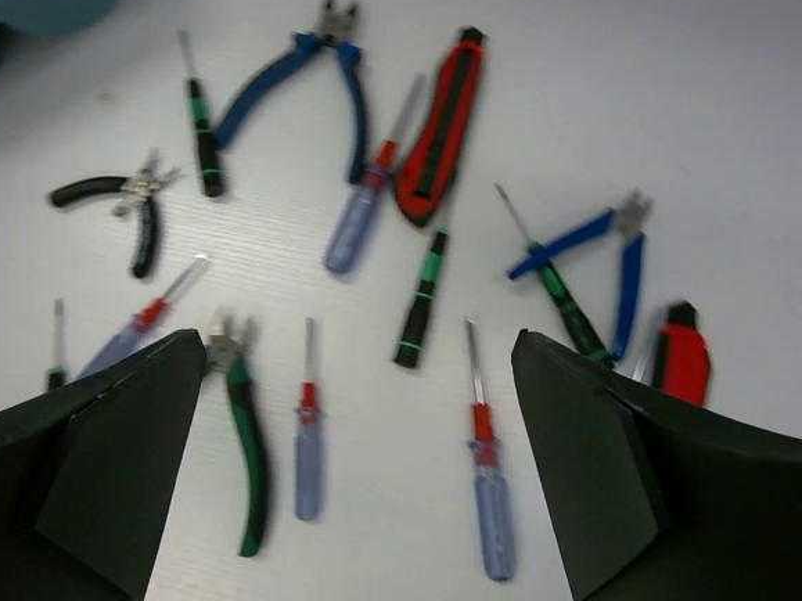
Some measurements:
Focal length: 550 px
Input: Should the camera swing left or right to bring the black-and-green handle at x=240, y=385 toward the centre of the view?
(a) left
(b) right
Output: a
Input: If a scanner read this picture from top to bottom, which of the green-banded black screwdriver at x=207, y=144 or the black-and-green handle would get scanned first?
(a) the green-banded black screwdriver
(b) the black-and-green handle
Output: a
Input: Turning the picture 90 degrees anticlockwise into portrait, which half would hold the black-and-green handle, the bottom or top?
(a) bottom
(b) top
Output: a
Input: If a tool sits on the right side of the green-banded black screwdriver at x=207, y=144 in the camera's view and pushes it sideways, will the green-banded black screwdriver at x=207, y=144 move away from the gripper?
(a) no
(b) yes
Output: b
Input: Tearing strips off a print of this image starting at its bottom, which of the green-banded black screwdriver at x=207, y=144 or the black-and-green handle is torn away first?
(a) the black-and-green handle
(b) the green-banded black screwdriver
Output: a
